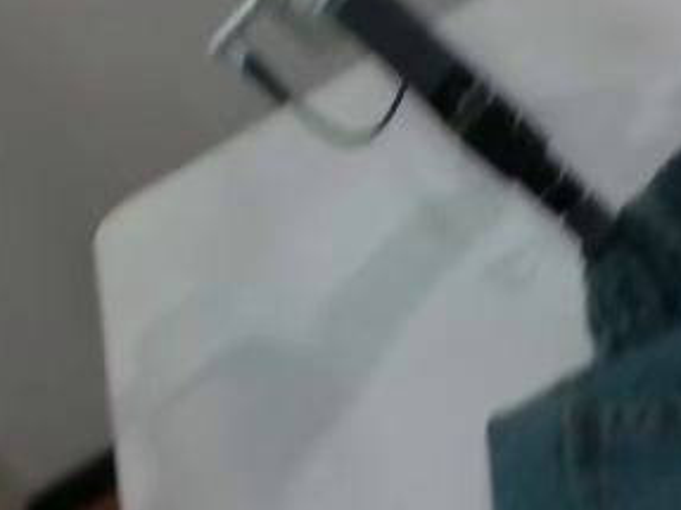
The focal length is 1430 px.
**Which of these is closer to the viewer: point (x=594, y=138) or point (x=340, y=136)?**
point (x=594, y=138)

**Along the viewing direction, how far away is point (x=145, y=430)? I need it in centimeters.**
around 74.3 centimeters

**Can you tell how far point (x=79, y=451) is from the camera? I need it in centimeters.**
around 220.9 centimeters

